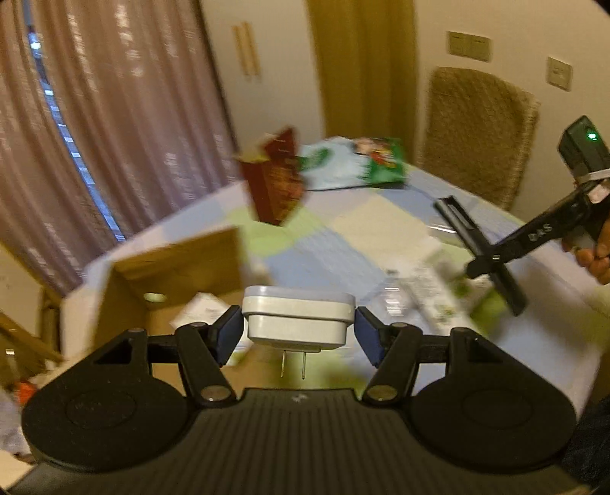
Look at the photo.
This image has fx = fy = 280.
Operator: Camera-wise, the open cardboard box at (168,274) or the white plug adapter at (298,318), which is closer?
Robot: the white plug adapter
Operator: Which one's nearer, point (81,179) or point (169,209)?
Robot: point (81,179)
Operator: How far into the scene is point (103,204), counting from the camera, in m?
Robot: approximately 1.212 m
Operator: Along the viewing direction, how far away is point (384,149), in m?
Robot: approximately 0.583 m
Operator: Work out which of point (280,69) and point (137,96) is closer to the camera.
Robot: point (280,69)
